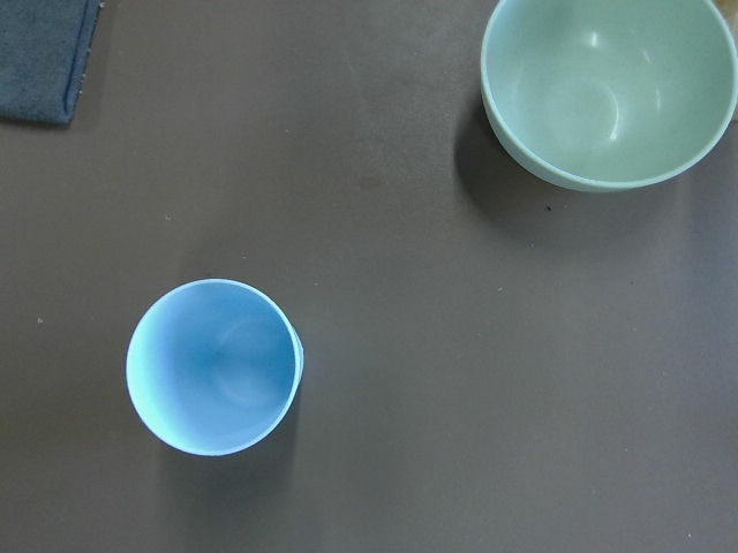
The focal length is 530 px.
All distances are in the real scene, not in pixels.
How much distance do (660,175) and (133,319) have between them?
0.304 metres

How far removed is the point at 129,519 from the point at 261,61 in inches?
11.37

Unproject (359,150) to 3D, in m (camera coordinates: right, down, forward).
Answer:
(-0.007, -0.078, 0.334)

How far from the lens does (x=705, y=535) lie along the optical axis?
29.6 cm

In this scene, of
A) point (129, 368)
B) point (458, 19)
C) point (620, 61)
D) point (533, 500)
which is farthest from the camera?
point (458, 19)

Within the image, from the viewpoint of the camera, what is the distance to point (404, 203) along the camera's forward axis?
328 mm

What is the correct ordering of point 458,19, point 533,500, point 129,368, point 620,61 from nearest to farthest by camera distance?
point 129,368 < point 533,500 < point 620,61 < point 458,19

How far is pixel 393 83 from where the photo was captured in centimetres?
34.0

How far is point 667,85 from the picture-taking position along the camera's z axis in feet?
1.008

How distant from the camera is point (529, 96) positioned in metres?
0.329

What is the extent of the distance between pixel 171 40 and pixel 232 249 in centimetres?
14.6

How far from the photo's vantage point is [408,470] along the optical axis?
12.02 inches

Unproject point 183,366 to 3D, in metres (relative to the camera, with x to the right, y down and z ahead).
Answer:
(-0.100, 0.049, 0.285)

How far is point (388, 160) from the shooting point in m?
0.332

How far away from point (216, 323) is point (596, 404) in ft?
0.732

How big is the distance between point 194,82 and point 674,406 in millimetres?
353

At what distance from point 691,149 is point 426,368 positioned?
18.4 centimetres

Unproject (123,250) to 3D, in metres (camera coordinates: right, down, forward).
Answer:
(-0.152, -0.015, 0.328)

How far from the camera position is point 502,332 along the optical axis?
315 mm

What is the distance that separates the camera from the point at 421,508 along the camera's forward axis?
302mm

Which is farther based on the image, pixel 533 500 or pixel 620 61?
pixel 620 61

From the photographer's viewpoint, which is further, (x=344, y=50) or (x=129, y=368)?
(x=344, y=50)

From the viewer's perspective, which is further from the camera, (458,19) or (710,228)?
(458,19)
